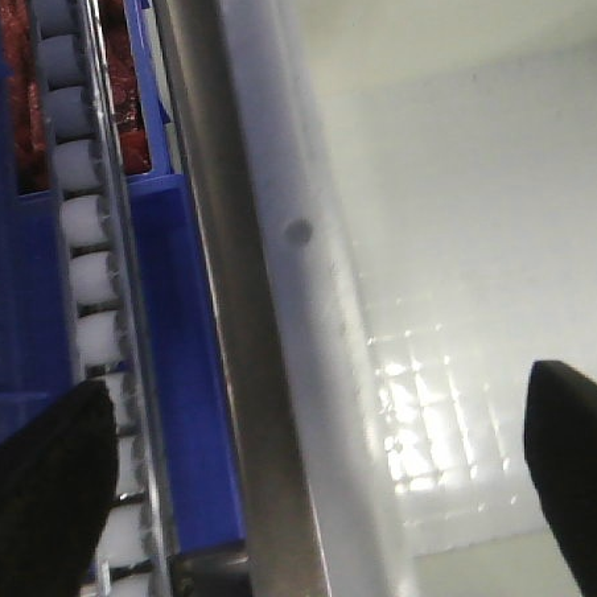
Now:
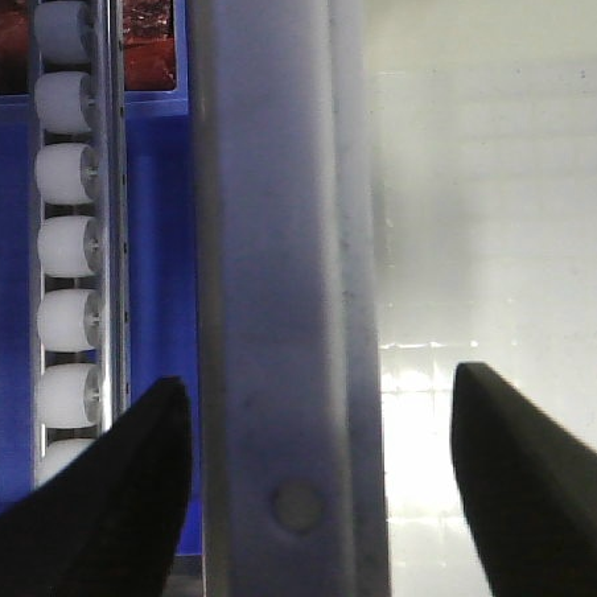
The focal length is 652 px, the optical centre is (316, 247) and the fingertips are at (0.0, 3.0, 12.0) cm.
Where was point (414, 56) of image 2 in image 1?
[346, 81]
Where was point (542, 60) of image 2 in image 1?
[444, 71]
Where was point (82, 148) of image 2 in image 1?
[95, 198]
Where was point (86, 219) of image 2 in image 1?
[105, 254]
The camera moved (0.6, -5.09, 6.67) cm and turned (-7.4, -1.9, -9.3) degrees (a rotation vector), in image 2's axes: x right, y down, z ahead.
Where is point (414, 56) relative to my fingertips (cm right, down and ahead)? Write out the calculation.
In image 1: (346, 81)
Lens distortion: small
Without the rotation = (346, 81) rotated by (7.4, 1.9, 9.3) degrees = (404, -3)
Shift in y = -3 - 56 = -59 px
Pixels from centre = -3 - 247 = -250 px
Depth = (focal length * move down - pixels from centre * move ahead) / shift = (652 * (-5.09) - (-250) * 6.67) / (-59) = (-3318.68 - (-1667.5)) / (-59) = -1651.18 / (-59) = 28.0 cm
Right of the camera = (x - centre x) * depth / focal length = (414 - 316) * 28.0 / 652 = 4.2 cm
Down from the camera = (y - centre y) * depth / focal length = (56 - 247) * 28.0 / 652 = -8.2 cm
Offset = (right, down, depth) - fingertips = (4.2, -8.2, 28.0) - (0.0, 3.0, 12.0) = (4.2, -11.2, 16.0) cm
Between the fingers? no
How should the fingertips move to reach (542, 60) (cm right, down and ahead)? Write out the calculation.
In image 1: (444, 71)
Lens distortion: small
Without the rotation = (444, 71) rotated by (7.4, 1.9, 9.3) degrees = (508, 2)
Shift in y = 2 - 60 = -58 px
Pixels from centre = 2 - 247 = -245 px
Depth = (focal length * move down - pixels from centre * move ahead) / shift = (652 * (-5.09) - (-245) * 6.67) / (-58) = (-3318.68 - (-1634.15)) / (-58) = -1684.53 / (-58) = 29.0 cm
Right of the camera = (x - centre x) * depth / focal length = (542 - 316) * 29.0 / 652 = 10.1 cm
Down from the camera = (y - centre y) * depth / focal length = (60 - 247) * 29.0 / 652 = -8.3 cm
Offset = (right, down, depth) - fingertips = (10.1, -8.3, 29.0) - (0.0, 3.0, 12.0) = (10.1, -11.3, 17.0) cm
Between the fingers? no
